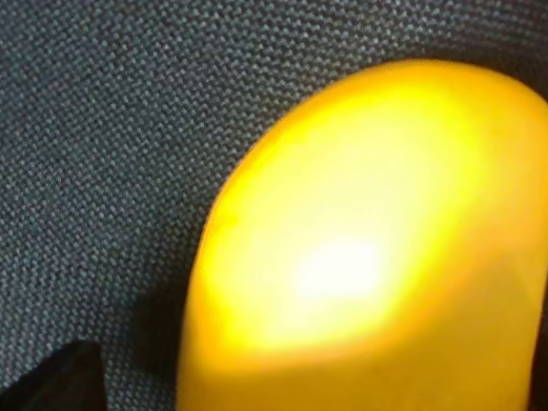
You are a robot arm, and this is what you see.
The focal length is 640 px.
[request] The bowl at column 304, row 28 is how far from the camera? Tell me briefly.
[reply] This photo doesn't show any bowl.
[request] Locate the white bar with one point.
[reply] I can't tell, because I don't see any white bar.
